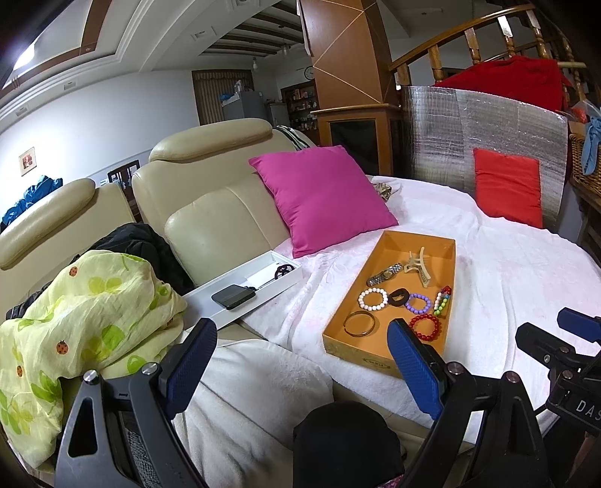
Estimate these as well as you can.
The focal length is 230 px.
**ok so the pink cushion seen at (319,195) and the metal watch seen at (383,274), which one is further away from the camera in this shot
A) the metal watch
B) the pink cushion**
B

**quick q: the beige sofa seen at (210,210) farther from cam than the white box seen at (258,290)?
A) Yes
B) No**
A

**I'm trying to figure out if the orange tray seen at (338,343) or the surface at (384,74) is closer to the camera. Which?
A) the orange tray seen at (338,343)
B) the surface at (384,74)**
A

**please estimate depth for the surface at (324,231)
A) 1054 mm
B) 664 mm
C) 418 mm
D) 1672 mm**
B

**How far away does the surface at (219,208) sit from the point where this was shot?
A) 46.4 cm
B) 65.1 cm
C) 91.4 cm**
B

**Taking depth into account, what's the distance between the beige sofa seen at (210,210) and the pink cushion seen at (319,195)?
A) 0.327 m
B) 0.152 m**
A

